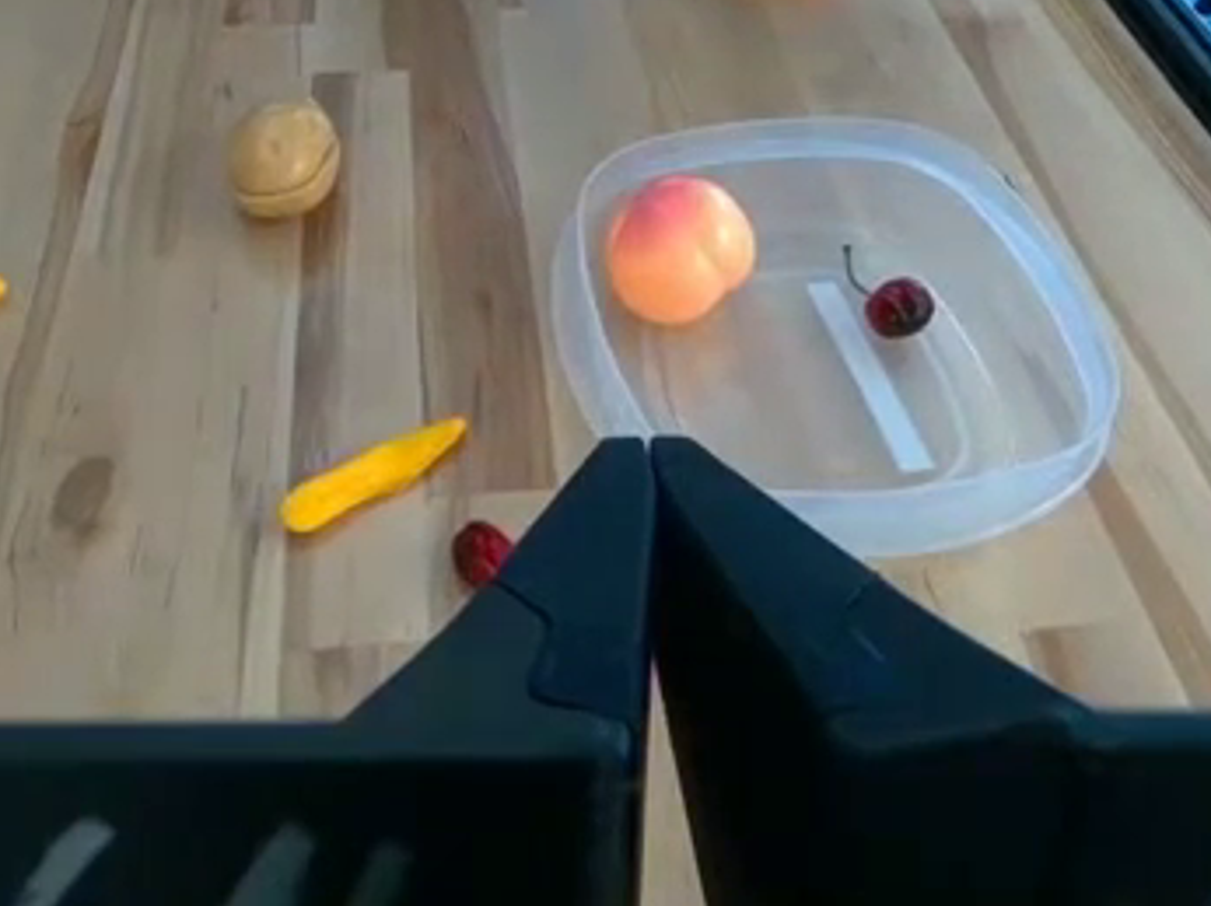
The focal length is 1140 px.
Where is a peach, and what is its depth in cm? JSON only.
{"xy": [680, 236], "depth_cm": 40.5}
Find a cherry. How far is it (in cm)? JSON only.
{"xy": [897, 302], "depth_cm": 41.0}
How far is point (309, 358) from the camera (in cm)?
40.1
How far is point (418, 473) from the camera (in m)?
0.36
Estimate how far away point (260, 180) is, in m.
0.43
